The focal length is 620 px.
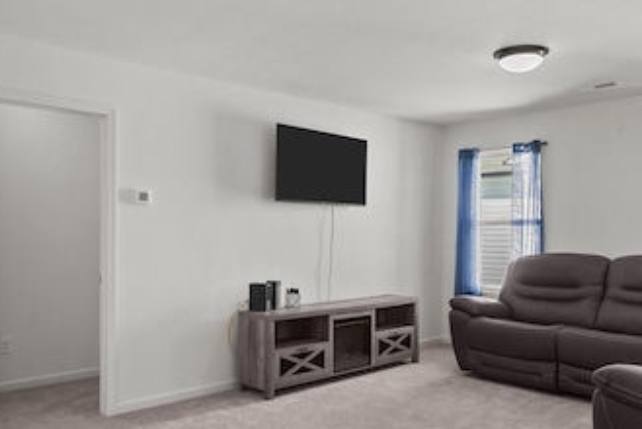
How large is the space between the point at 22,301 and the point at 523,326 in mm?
4059

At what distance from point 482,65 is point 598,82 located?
1.10 metres

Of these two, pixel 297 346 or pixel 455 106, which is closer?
pixel 297 346

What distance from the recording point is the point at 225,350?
4.78 meters

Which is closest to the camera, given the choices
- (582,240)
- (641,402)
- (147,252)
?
(641,402)

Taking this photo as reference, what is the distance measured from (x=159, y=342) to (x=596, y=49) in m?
3.55

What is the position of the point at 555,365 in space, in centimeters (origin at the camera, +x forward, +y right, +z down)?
(449, 176, 114)

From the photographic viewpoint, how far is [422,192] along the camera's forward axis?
22.1ft

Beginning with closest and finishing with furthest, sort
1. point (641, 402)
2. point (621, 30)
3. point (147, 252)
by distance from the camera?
1. point (641, 402)
2. point (621, 30)
3. point (147, 252)

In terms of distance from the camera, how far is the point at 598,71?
453 centimetres

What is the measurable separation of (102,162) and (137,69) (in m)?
0.70

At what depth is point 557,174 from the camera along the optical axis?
5817 millimetres

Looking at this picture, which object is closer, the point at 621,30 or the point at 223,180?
the point at 621,30

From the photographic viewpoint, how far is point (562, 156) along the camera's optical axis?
19.0ft

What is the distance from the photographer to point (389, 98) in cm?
551

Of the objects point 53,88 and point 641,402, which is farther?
point 53,88

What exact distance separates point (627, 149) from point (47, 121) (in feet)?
16.2

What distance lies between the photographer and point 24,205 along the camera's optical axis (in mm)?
5221

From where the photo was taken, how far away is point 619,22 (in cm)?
352

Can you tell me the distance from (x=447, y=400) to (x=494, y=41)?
2.44m

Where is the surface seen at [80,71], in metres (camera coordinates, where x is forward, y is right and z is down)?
(4.17, -1.54, -0.91)

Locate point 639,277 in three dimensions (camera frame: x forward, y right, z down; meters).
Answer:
(4.70, 2.48, 0.50)

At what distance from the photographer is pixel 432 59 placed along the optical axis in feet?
14.1
